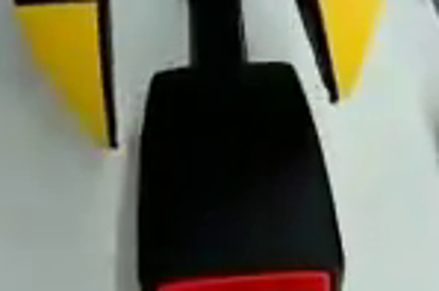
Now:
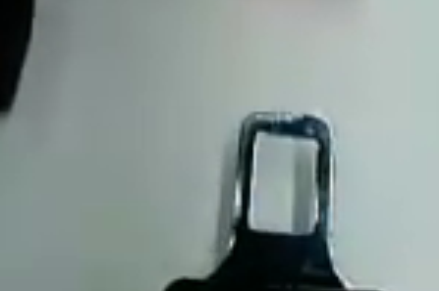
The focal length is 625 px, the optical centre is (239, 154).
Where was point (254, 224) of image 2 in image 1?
out of view
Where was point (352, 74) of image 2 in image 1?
out of view
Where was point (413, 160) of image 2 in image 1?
out of view
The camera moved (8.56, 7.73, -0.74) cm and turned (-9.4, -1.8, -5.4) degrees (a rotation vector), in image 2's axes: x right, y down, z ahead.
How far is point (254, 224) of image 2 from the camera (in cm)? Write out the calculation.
In image 1: out of view, so can't triangulate
Estimated depth ≈ 14.3 cm
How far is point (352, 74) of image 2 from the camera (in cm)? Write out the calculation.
In image 1: out of view, so can't triangulate
Estimated depth ≈ 16.7 cm
